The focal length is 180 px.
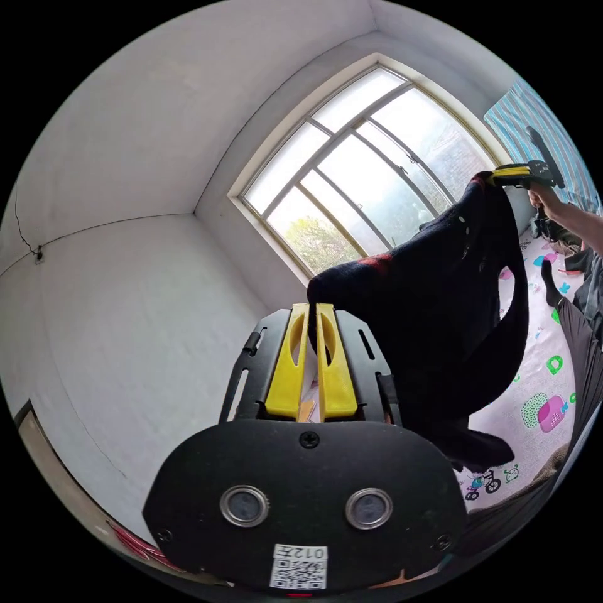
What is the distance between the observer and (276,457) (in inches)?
1.62

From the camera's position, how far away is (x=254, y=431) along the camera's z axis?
0.048 m

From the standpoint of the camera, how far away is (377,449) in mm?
42

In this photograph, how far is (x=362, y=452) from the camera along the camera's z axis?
0.137 feet

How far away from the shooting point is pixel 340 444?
45mm

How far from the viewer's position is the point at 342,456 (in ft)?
0.136

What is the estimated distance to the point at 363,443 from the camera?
4.4 cm

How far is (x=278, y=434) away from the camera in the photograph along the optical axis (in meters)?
0.047

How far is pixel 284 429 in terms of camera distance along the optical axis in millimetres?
49
